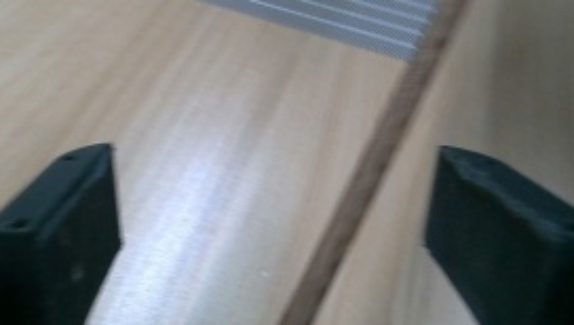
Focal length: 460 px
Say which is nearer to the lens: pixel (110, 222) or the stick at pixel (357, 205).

pixel (110, 222)

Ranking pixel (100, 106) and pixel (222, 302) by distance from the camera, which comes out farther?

pixel (100, 106)

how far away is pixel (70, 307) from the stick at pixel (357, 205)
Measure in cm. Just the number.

12.2

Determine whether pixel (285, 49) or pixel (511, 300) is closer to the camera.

pixel (511, 300)

